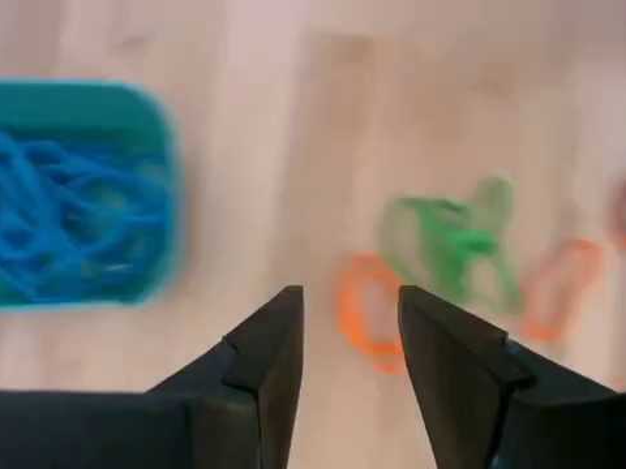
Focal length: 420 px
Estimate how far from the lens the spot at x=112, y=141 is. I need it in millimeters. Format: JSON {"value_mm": 228}
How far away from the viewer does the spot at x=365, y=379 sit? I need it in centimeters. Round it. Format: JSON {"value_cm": 25}
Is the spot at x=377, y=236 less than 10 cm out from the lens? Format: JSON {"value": false}
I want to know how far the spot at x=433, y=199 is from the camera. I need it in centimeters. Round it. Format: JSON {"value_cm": 27}
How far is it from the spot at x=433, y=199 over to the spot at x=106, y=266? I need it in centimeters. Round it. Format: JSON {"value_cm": 20}
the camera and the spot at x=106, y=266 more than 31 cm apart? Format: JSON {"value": false}
